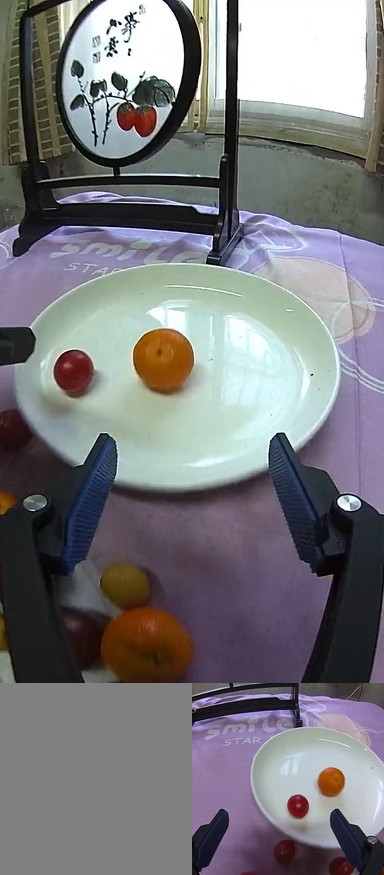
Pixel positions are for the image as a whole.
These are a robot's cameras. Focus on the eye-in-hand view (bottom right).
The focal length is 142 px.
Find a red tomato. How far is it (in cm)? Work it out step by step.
Pixel: (298, 806)
Opposite edges: (289, 797), (306, 814)
Apparent span = √((306 − 289)² + (814 − 797)²) = 24 px
Physical span ≈ 3.2 cm
Depth = focal length × physical span / apparent span = 142 × 3.2 / 24 = 18.9 cm
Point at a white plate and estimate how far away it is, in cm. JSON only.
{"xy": [368, 760], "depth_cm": 25.7}
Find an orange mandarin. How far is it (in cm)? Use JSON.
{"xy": [331, 781], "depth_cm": 20.0}
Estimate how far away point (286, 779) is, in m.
0.24
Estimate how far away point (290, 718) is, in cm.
37.5
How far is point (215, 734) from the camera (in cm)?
33.3
